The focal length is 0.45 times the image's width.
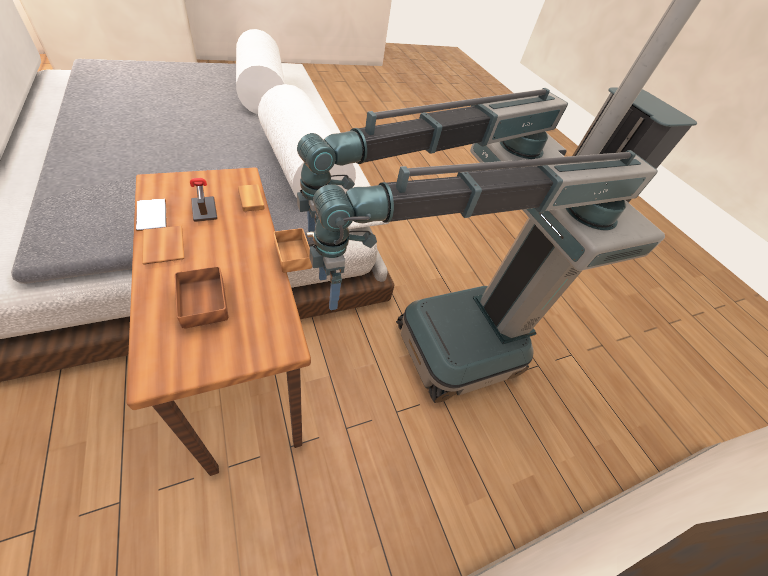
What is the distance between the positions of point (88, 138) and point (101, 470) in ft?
5.081

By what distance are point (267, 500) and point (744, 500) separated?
53.88 inches

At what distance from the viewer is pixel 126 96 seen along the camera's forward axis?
2.106 m

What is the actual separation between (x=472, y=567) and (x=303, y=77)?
9.833 ft

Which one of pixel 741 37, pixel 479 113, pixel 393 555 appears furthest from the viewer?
pixel 741 37

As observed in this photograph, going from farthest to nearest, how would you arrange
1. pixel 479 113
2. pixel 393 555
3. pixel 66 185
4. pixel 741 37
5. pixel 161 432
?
pixel 741 37
pixel 66 185
pixel 161 432
pixel 393 555
pixel 479 113

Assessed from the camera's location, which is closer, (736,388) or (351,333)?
(351,333)

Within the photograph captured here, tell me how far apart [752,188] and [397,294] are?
137.18 inches

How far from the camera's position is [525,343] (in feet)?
5.594

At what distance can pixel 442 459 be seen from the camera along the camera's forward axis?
61.46 inches

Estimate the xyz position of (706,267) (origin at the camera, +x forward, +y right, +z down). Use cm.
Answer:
(278.6, 247.5, -15.7)

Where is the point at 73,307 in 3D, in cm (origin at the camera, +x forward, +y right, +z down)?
(138.7, -118.6, 7.5)

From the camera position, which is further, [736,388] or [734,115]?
[734,115]

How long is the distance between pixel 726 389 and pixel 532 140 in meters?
2.038

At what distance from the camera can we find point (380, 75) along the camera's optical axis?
163.94 inches

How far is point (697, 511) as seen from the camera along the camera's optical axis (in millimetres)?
773

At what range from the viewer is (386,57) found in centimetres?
456.8

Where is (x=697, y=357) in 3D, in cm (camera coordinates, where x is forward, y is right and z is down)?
(217.7, 188.1, 41.7)

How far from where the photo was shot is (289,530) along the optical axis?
1316 millimetres

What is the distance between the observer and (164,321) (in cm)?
90.8

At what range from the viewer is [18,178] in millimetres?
1648

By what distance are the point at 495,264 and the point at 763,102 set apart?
2.886 m
